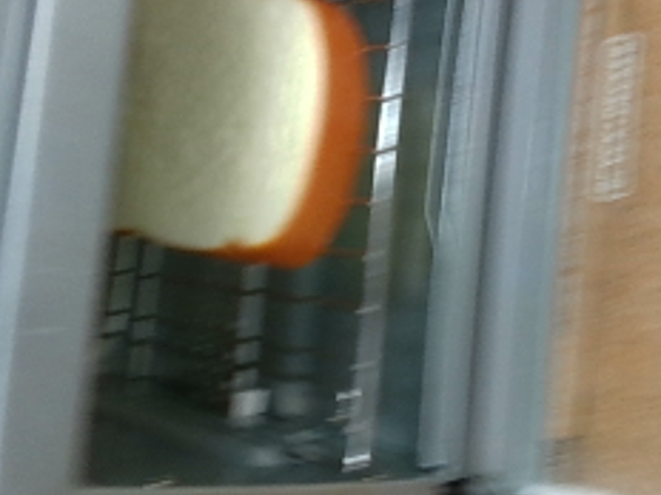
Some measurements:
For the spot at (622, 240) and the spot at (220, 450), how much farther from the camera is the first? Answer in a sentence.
The extra depth of the spot at (622, 240) over the spot at (220, 450) is 6.6 cm.
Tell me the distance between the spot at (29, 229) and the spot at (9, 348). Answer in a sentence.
A straight line from the spot at (29, 229) to the spot at (9, 348) would be 3.0 cm long.
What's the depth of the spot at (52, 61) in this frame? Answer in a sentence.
Measured from the camera, the spot at (52, 61) is 22.5 cm away.
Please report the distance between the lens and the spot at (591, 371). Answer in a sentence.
The depth of the spot at (591, 371) is 36.9 cm.
